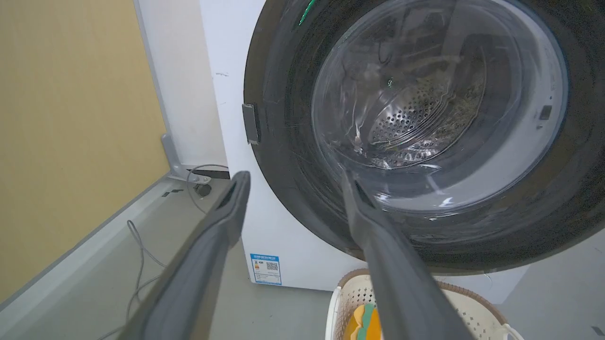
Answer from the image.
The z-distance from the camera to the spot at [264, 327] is 0.530m.
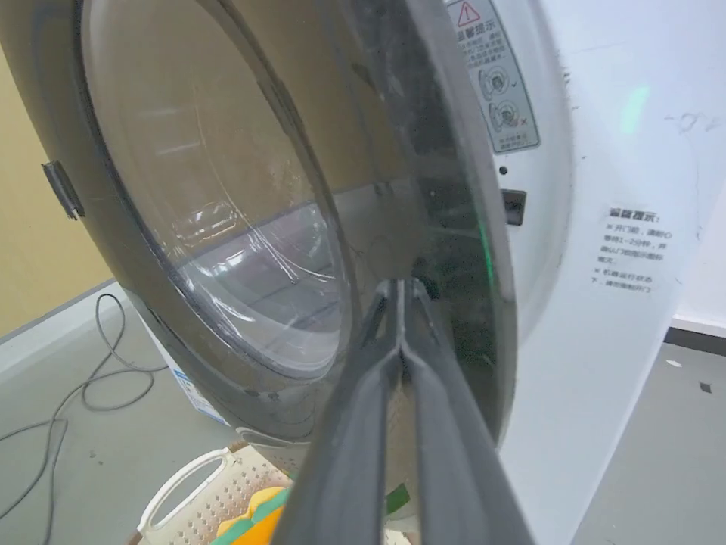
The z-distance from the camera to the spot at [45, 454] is 0.706m.
